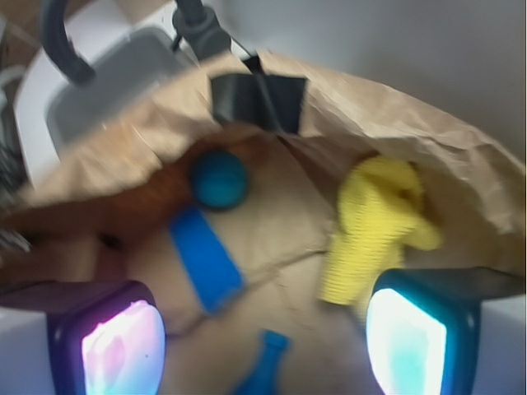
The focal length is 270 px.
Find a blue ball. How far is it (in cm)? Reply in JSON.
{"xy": [220, 179], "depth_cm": 17.6}
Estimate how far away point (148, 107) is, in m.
0.107
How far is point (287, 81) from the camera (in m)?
0.100
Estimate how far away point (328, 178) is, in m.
0.186
